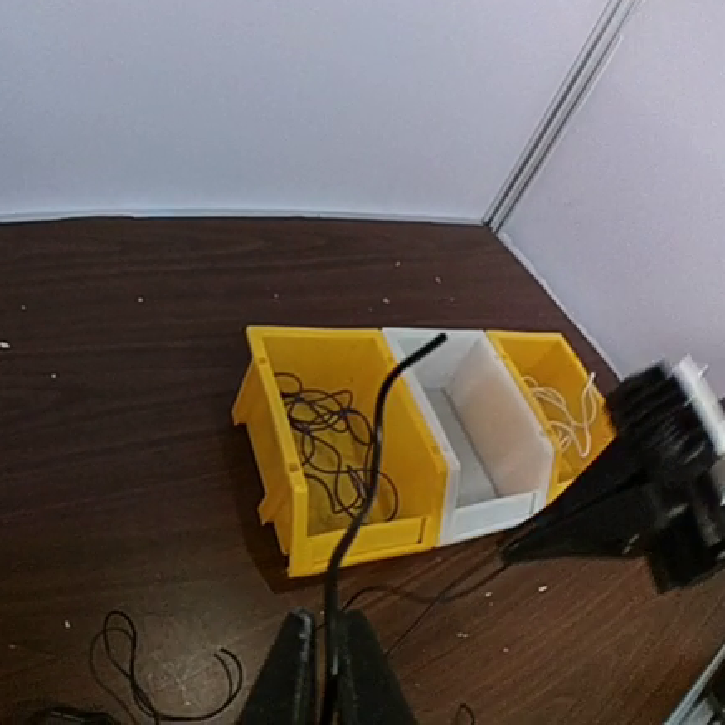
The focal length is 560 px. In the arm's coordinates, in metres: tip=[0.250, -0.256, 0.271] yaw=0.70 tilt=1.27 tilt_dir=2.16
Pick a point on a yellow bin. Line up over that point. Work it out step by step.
Yellow bin: at (327, 359)
Where the gripper would land: below the picture
Offset right in the picture ≈ 0.075 m
Offset up in the picture ≈ 0.297 m
Picture right, in the arm's axes = (cos(yaw), sin(yaw)) = (cos(0.70), sin(0.70)) = (0.765, 0.644)
Picture up, in the arm's axes = (-sin(yaw), cos(yaw)) = (-0.644, 0.765)
Move = offset right × picture right + offset up × picture up = 0.075 × (0.765, 0.644) + 0.297 × (-0.644, 0.765) = (-0.134, 0.276) m
Target = tip + move = (0.250, -0.256) + (-0.134, 0.276) = (0.116, 0.020) m
Distance to move = √((-0.134)² + 0.276²) = 0.307 m
Already lined up (within 0.02 m)? 0.307 ≥ 0.02, so no
